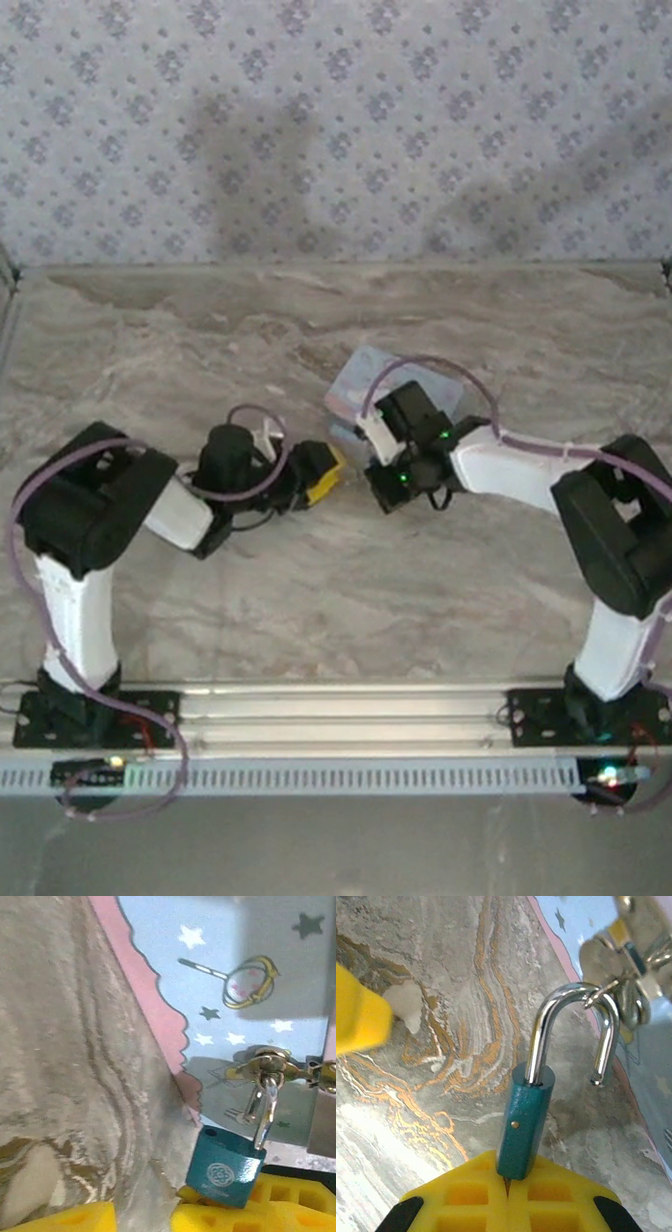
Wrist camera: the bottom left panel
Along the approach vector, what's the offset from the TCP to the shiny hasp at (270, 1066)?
5.5 centimeters
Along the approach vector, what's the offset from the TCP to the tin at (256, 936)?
3.0 centimeters
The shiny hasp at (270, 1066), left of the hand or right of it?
right
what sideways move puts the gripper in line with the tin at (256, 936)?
right: 1.7 centimeters
